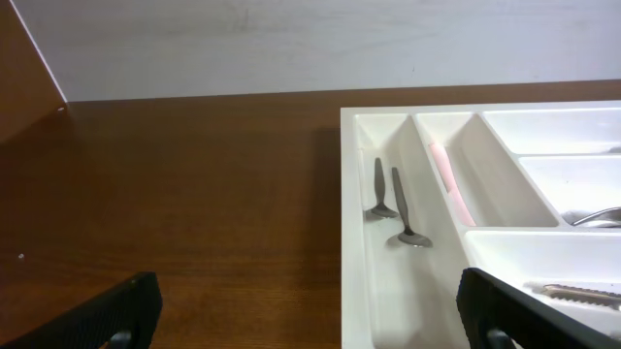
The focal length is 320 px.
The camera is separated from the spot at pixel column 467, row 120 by 40 cm.
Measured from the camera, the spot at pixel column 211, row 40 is 55 cm away.
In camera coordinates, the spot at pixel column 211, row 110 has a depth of 57 cm.
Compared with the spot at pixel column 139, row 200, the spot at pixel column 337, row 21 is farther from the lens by 15 cm.
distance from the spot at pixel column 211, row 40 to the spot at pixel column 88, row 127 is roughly 26 cm
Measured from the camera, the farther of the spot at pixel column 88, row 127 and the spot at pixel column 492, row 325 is the spot at pixel column 88, row 127.
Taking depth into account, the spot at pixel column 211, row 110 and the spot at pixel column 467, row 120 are 42 cm apart.
